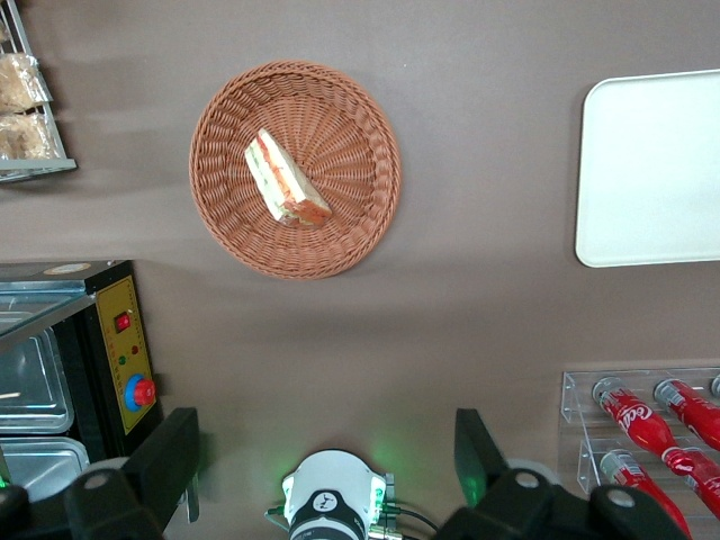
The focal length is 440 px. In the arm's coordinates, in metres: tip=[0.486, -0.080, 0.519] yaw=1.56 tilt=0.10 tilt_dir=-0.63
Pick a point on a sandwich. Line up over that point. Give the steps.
Sandwich: at (296, 205)
Going straight down, the gripper lands at: (371, 231)
Error right in the picture ≈ -0.089 m
Error up in the picture ≈ 0.043 m
Picture right, in the arm's axes = (cos(yaw), sin(yaw)) = (cos(1.56), sin(1.56)) = (0.011, 1.000)
Picture up, in the arm's axes = (-sin(yaw), cos(yaw)) = (-1.000, 0.011)
Move = error right * picture right + error up * picture up = -0.089 * (0.011, 1.000) + 0.043 * (-1.000, 0.011) = (-0.044, -0.089) m
Target = tip + move = (0.486, -0.080) + (-0.044, -0.089) = (0.442, -0.169) m
Distance to move = sqrt((-0.044)^2 + (-0.089)^2) = 0.099 m
Already lined up (within 0.02 m)? 0.099 >= 0.02, so no
